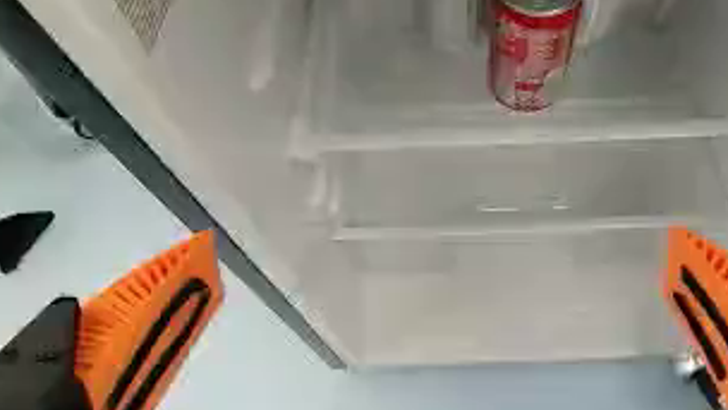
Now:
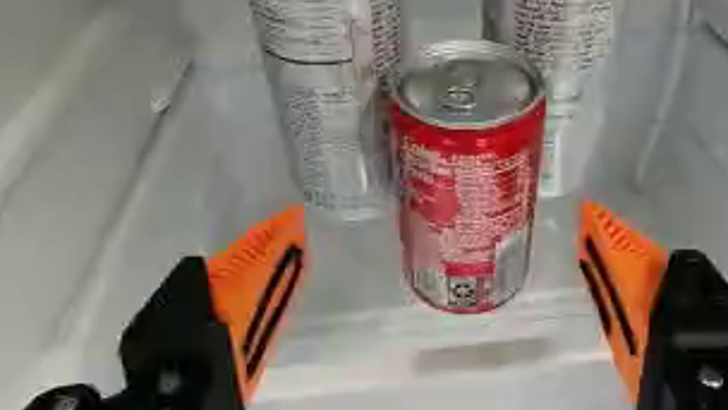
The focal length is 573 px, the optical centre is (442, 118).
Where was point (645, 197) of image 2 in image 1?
[665, 33]
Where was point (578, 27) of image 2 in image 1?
out of view
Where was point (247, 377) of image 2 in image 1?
on the gripper
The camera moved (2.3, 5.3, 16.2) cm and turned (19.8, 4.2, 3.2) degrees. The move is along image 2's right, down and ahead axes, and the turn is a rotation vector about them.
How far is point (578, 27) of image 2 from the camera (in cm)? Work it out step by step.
Match in image 1: out of view, so can't triangulate
Estimated depth ≈ 23.1 cm
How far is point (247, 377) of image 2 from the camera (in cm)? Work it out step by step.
Match in image 1: it moves with the camera, so can't triangulate
Estimated depth ≈ 14.3 cm
